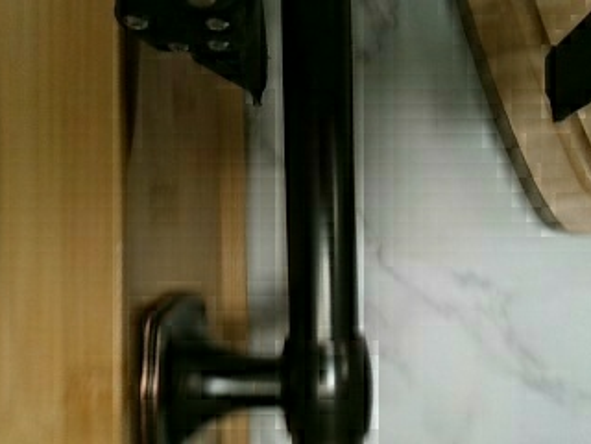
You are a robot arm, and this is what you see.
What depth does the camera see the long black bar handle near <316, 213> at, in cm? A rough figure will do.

17 centimeters

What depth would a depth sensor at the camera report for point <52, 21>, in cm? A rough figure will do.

14 centimeters

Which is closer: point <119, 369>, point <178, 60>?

Point <119, 369>

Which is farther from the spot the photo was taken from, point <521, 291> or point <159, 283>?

Point <521, 291>

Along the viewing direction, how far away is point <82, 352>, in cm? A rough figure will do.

14 centimeters

